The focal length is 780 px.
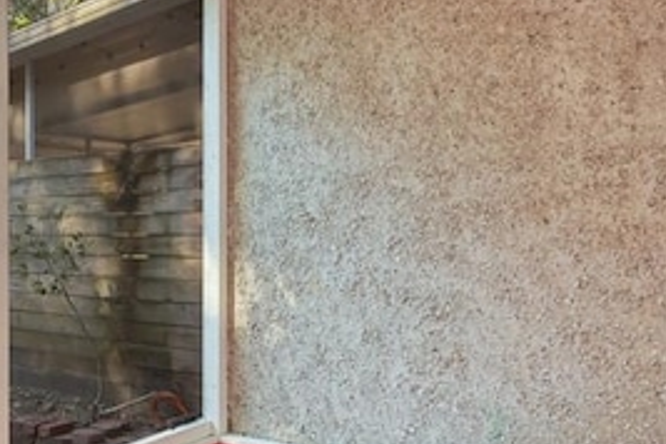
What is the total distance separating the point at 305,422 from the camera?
4.26m

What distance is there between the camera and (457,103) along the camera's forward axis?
3.89 m

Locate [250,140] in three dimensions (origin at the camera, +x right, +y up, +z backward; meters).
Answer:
(-0.48, 0.46, -4.42)

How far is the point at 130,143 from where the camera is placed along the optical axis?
4.88m

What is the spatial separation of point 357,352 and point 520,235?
0.98 metres

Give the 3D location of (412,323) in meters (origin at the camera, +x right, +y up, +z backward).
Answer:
(0.36, -0.49, -3.98)

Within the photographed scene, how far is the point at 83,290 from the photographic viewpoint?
15.0 feet

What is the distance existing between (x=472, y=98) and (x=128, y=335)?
237 cm

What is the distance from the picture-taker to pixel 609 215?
363 centimetres

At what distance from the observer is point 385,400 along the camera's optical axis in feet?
13.3

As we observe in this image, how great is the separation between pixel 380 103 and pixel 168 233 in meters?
1.48

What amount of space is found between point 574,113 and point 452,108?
521mm

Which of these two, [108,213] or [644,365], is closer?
[644,365]

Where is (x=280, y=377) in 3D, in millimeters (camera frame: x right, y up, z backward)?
(-308, -859, -4337)

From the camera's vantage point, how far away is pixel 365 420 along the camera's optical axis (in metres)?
4.10

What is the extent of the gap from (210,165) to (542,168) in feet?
5.73

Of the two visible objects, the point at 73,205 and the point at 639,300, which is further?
the point at 73,205

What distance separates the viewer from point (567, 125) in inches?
146

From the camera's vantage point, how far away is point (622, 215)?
3.61m

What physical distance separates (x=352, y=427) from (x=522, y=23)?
6.93 feet

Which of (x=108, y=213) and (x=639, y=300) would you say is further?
(x=108, y=213)
